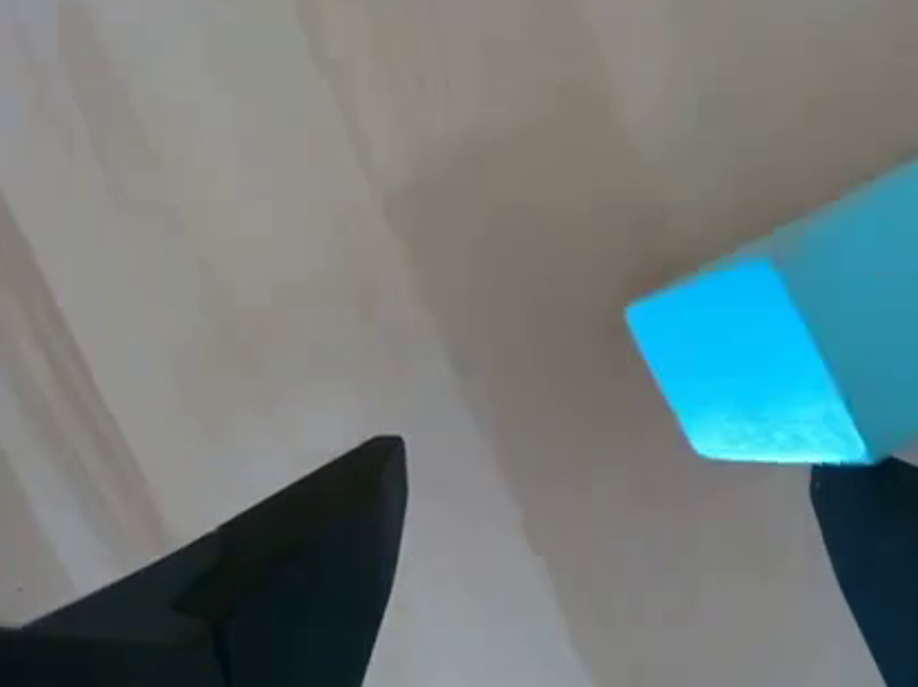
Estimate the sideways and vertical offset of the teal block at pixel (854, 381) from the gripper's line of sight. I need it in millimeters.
23 to the right and 24 up

